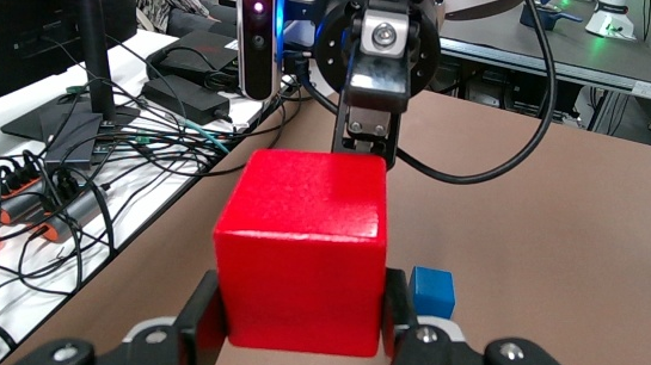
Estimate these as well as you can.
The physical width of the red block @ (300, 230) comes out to 0.047m.
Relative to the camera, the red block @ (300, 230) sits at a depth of 0.126m.
